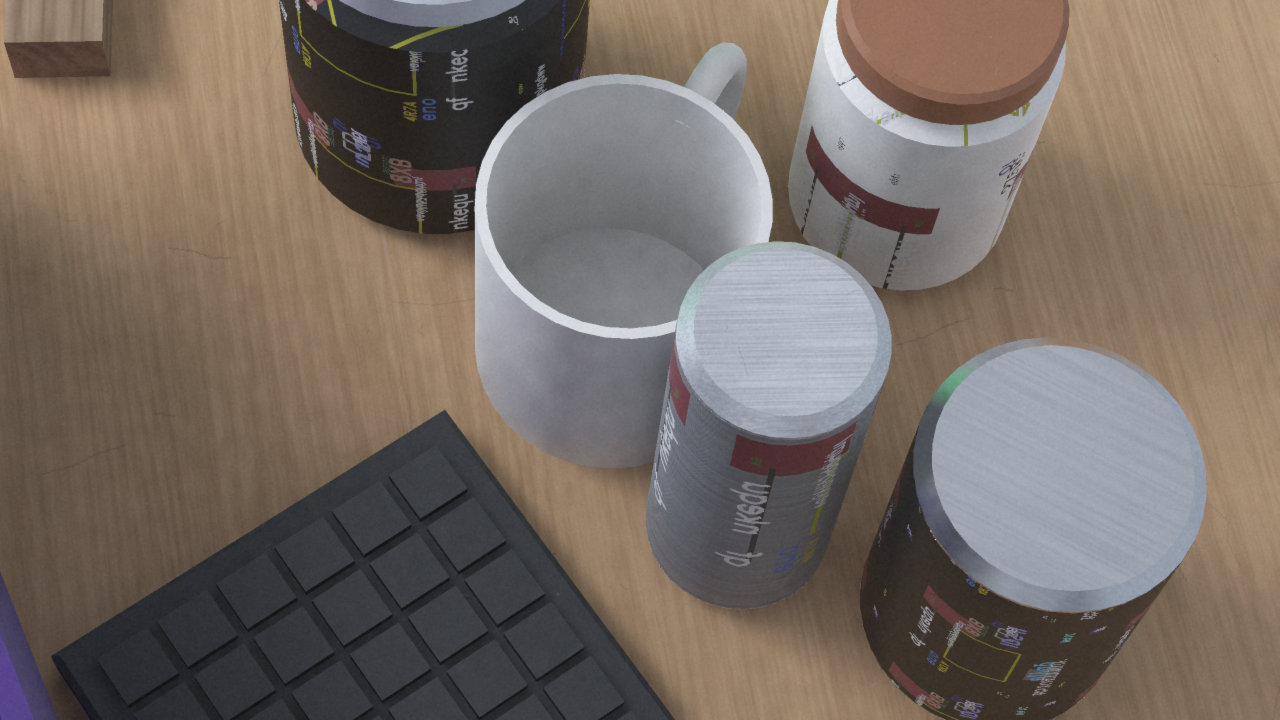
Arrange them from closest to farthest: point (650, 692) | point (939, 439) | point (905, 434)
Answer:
point (939, 439)
point (650, 692)
point (905, 434)

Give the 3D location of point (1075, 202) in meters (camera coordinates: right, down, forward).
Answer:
(0.134, -0.048, 0.819)

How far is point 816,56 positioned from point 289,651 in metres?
0.220

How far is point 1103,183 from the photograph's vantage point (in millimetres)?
822

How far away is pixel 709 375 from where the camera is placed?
0.641 meters

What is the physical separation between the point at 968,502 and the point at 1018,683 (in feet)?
0.234

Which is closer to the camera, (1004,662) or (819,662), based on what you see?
(1004,662)

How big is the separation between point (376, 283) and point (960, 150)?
185 millimetres

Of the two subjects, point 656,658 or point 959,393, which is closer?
point 959,393

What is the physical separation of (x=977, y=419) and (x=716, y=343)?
0.072 metres

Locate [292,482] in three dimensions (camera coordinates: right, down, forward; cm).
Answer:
(-10.0, 3.5, 76.6)

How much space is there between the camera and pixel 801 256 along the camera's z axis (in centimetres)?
65.5

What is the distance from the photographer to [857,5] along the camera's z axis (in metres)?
0.709

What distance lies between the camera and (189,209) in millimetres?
801

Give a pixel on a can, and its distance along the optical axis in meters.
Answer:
[763,421], 0.638 meters

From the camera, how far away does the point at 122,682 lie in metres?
0.722

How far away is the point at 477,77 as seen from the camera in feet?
2.348

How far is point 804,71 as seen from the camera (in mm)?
833
